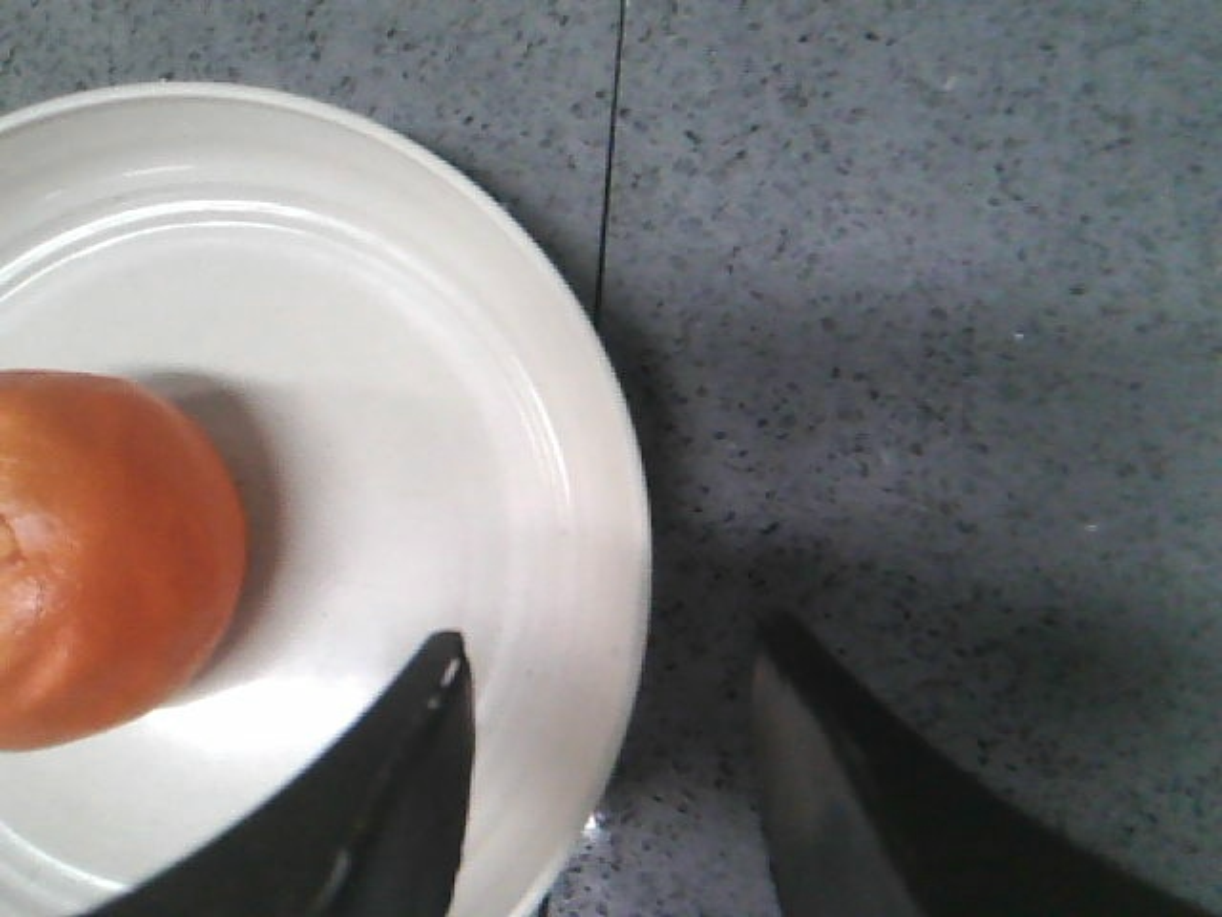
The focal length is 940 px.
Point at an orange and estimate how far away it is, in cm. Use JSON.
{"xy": [121, 511], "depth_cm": 16.8}
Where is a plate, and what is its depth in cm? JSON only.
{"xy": [252, 253], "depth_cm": 22.3}
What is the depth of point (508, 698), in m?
0.20
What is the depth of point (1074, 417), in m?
0.21
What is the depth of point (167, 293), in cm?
22.5
